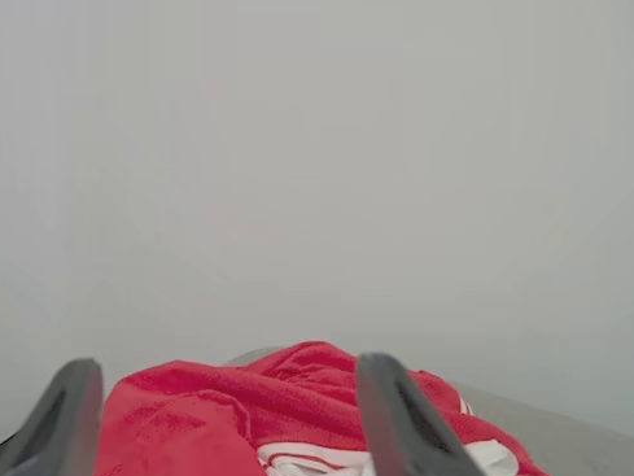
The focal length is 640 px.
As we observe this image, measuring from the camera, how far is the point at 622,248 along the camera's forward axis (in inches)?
23.59

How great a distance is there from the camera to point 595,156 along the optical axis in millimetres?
585

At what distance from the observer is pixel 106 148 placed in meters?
0.75

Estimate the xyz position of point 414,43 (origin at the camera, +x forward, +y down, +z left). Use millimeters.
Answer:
(598, -172, -83)

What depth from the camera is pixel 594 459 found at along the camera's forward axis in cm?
42.8

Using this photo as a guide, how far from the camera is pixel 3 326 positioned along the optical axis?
2.641 feet

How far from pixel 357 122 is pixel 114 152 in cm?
29.9

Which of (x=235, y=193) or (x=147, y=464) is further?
(x=235, y=193)

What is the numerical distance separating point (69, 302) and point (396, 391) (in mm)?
835

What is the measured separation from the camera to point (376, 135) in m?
0.64

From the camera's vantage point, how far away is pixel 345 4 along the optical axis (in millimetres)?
605

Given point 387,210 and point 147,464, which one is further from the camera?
point 387,210

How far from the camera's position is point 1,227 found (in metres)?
0.76

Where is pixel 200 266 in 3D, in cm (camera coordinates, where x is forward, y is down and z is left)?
(75.0, 3.4, 14.0)

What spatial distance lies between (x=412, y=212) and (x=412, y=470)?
0.58 metres

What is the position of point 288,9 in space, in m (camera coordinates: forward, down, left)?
(0.623, -0.216, 0.030)

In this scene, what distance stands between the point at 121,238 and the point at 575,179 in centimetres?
50.7

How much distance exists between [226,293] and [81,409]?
0.67 metres

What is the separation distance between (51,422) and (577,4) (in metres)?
0.57

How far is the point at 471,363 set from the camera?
67.0 centimetres
